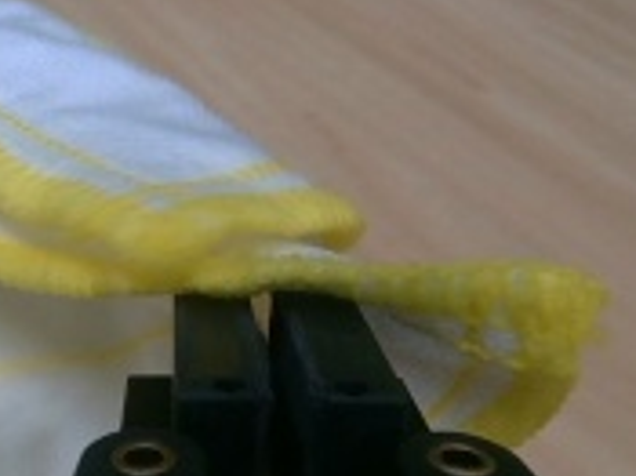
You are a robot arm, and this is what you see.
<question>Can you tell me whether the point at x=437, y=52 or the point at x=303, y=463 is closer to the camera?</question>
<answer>The point at x=303, y=463.</answer>
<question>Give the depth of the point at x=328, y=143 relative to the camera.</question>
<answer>About 22.9 centimeters.</answer>
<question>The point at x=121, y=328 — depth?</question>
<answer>About 16.3 centimeters.</answer>
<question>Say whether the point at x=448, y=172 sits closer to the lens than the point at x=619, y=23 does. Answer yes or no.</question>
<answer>Yes.</answer>
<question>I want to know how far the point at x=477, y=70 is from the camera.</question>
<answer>About 27.2 centimeters.</answer>
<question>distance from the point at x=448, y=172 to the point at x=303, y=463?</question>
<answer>About 16.5 centimeters.</answer>
